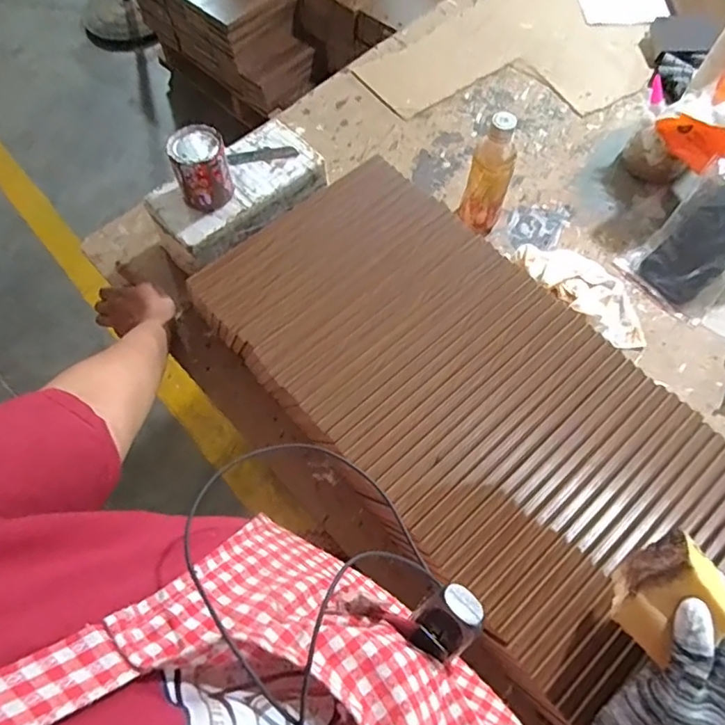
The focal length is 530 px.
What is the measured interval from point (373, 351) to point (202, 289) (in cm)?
21.0

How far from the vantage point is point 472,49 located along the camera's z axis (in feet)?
3.037

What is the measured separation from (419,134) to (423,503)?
0.624 metres

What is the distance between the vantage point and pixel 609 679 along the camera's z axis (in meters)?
0.431

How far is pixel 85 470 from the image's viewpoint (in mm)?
345

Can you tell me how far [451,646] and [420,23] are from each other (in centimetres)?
102.8

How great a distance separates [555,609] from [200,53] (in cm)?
229.1

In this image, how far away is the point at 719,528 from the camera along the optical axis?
0.485 metres

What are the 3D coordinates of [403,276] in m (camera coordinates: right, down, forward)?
(0.046, -0.098, 0.603)

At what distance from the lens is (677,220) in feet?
2.390

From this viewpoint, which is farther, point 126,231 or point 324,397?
point 126,231

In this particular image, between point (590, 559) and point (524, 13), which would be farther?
point (524, 13)

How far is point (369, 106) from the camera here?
88.5 centimetres

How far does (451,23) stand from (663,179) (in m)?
0.467

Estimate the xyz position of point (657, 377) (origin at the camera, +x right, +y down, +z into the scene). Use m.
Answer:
(0.378, 0.019, 0.680)

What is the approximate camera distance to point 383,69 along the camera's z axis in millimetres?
915

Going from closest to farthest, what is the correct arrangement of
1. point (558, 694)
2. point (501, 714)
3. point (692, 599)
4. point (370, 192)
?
point (501, 714) → point (692, 599) → point (558, 694) → point (370, 192)

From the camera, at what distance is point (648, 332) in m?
0.707

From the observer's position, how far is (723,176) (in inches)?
27.52

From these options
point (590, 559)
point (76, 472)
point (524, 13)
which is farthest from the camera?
point (524, 13)

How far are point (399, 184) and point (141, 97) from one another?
2.103 m

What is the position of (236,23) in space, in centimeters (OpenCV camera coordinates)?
(-43.5, -116.7, 182.8)
